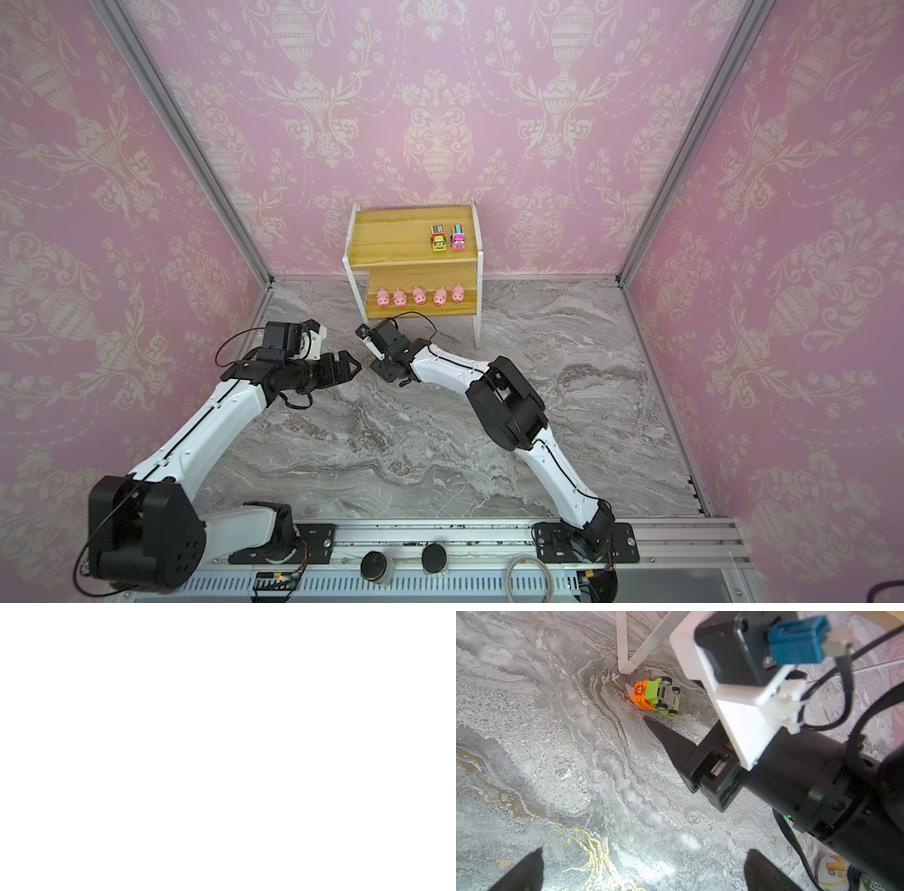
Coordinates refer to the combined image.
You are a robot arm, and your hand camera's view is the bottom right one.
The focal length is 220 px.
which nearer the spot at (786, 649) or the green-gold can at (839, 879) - The spot at (786, 649)
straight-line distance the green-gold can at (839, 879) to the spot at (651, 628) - 0.45 meters
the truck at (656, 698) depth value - 0.21 meters
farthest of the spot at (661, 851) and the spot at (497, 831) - The spot at (661, 851)
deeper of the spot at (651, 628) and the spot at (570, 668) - The spot at (651, 628)
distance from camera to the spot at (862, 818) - 0.13 meters
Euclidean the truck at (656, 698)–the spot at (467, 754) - 0.17 meters
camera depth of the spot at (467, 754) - 0.15 meters
